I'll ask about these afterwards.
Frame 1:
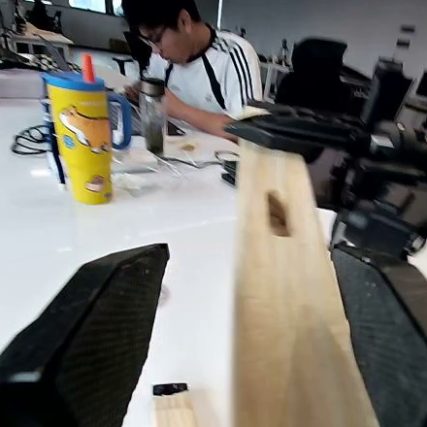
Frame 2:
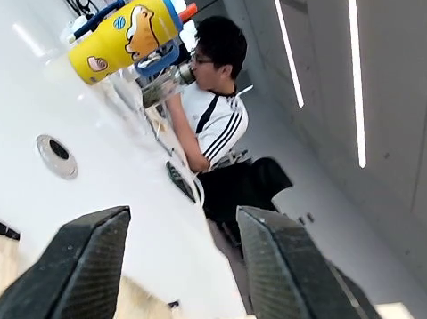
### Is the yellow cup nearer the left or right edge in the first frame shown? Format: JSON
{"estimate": "left"}

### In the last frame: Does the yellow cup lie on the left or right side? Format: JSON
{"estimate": "left"}

